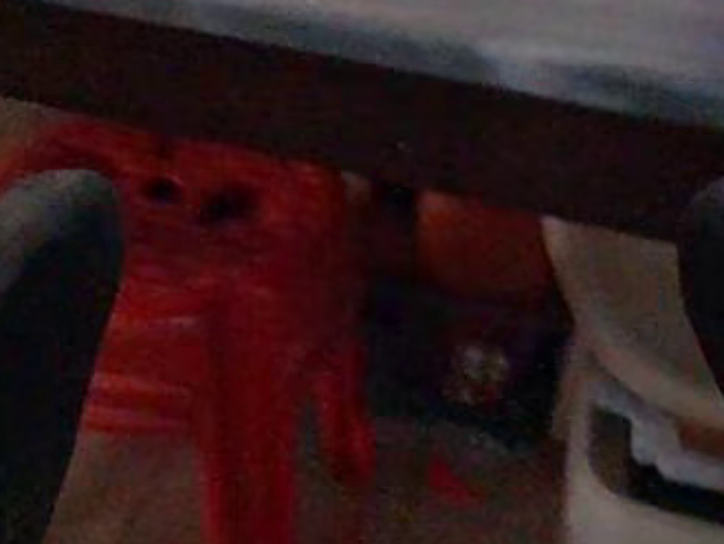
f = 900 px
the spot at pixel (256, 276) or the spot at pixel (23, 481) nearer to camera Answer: The spot at pixel (23, 481) is nearer the lens.
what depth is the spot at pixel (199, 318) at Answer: I'd say 55.3 centimeters.
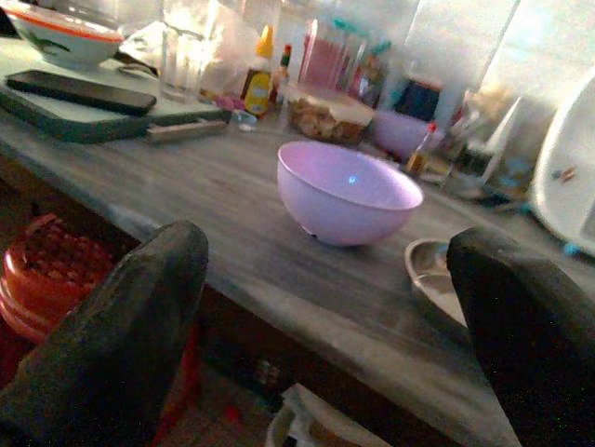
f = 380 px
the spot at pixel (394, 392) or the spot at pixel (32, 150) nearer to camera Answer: The spot at pixel (394, 392) is nearer the lens.
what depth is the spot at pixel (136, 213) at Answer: I'd say 28.6 centimeters.
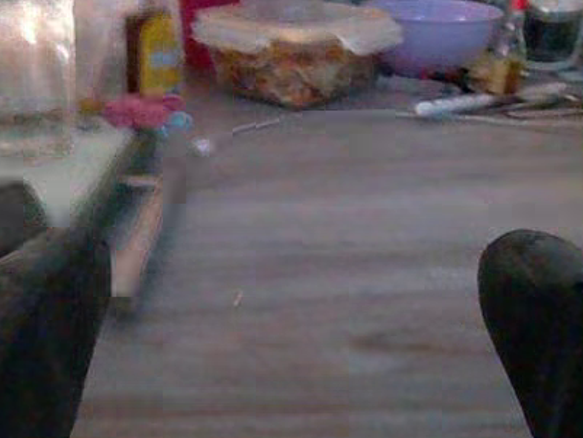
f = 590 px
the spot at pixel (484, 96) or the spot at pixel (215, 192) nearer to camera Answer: The spot at pixel (215, 192) is nearer the lens.
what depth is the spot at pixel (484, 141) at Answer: I'd say 41.7 centimeters.
